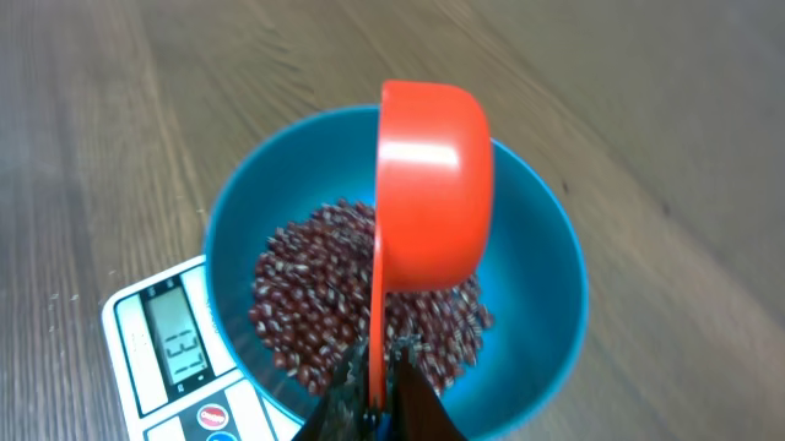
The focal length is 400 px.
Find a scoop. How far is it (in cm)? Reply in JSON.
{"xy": [434, 148], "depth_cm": 9.3}
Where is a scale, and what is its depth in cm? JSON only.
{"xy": [191, 399], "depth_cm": 20.1}
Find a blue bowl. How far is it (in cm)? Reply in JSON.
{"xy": [309, 167], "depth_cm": 22.2}
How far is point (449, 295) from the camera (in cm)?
22.6
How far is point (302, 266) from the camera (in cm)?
20.8
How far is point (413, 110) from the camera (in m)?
0.097
